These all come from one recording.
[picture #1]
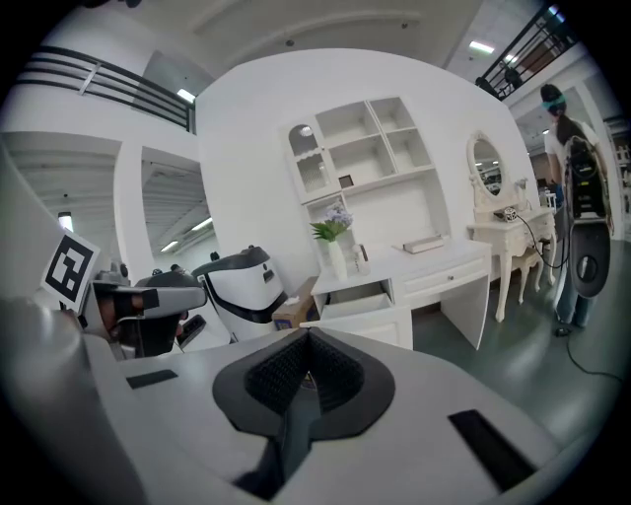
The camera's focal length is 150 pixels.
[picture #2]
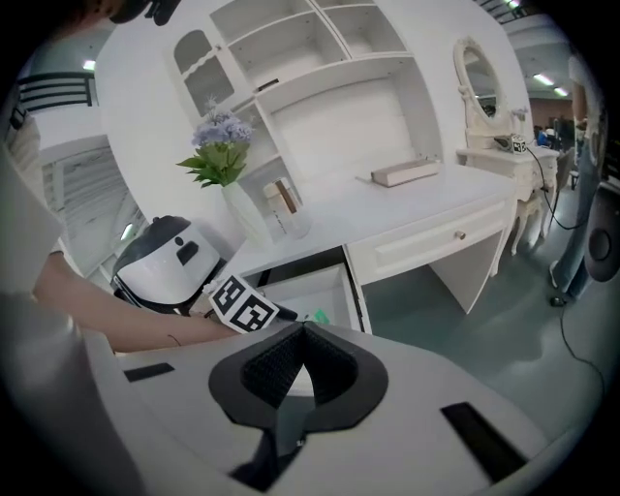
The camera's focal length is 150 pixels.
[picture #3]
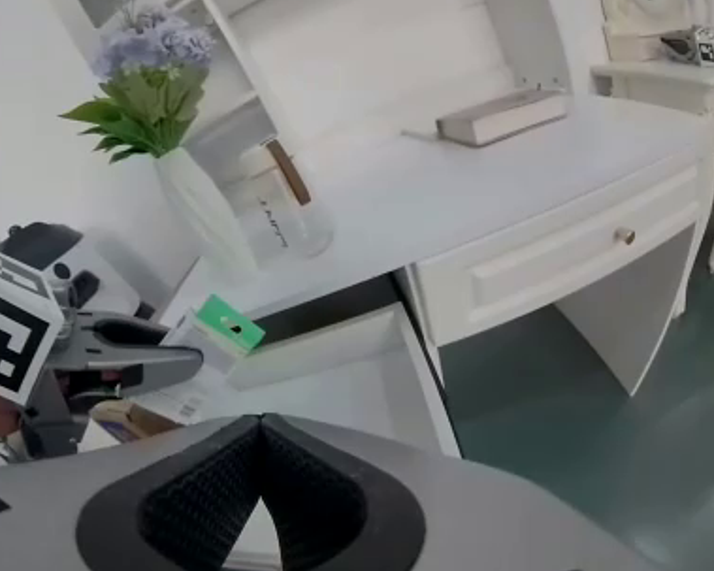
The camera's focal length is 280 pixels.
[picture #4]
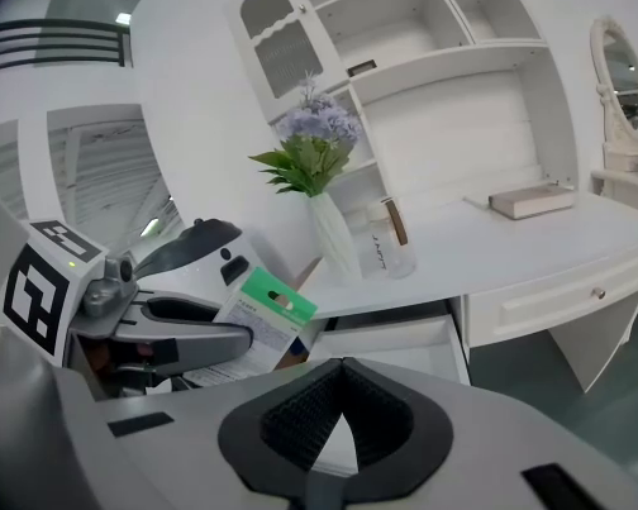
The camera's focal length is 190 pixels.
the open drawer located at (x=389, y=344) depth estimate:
42 centimeters
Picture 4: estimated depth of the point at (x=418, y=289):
31 centimeters
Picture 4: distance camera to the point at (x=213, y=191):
108 centimeters
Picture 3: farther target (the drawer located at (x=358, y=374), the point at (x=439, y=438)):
the drawer located at (x=358, y=374)
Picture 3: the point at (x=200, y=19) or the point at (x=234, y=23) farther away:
the point at (x=234, y=23)
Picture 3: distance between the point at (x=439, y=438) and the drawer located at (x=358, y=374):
20 centimeters
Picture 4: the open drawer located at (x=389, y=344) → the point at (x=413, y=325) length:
9 centimeters
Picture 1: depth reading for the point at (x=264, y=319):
87 centimeters
